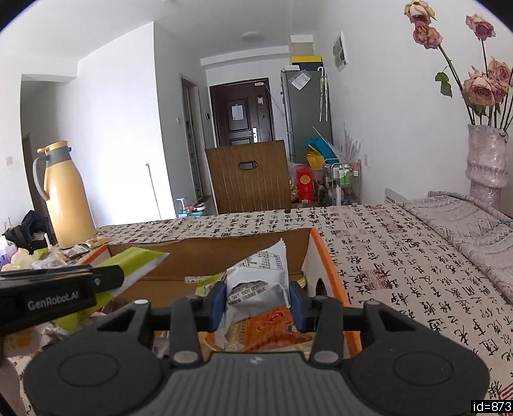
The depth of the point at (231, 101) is 4.10 meters.
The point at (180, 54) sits 2.69 meters from the camera.
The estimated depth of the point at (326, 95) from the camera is 2.47 meters.
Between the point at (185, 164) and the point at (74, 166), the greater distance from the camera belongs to the point at (185, 164).
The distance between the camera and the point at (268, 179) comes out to 1.12 meters.
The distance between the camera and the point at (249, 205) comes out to 1.14 meters.
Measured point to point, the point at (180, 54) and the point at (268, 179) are 3.09 meters apart.
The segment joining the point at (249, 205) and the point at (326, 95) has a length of 2.20 meters.
